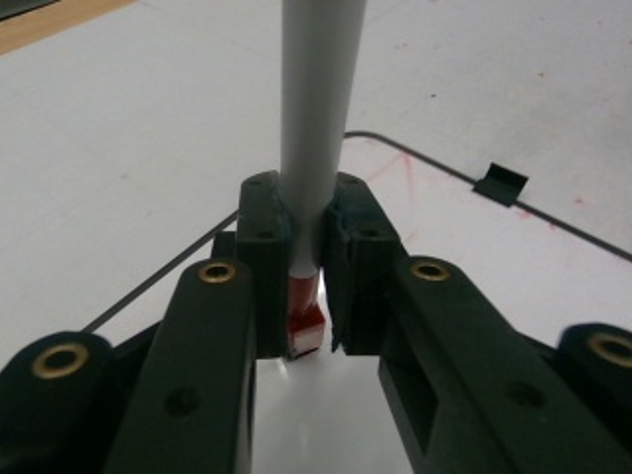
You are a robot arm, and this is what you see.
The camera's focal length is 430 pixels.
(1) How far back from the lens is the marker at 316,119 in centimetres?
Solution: 8.6 cm
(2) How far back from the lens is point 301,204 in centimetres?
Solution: 10.0 cm
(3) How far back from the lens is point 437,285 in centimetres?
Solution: 7.8 cm
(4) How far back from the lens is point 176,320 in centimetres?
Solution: 6.5 cm
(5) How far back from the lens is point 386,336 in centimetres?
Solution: 9.0 cm
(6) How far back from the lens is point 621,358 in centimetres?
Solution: 6.6 cm
